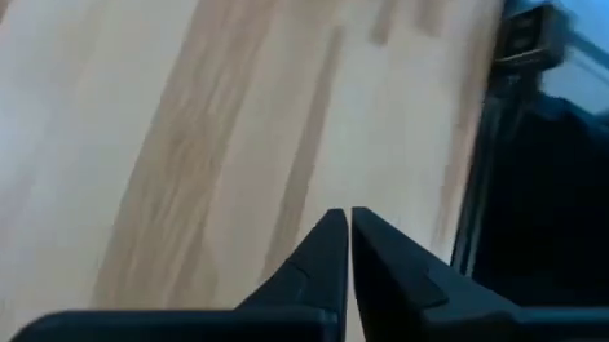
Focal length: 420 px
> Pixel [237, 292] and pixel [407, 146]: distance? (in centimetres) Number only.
16.0
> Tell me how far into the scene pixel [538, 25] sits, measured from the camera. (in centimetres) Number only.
31.8
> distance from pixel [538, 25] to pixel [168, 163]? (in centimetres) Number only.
29.3
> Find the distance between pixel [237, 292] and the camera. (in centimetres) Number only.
25.6
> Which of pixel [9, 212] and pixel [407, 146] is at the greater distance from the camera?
pixel [407, 146]
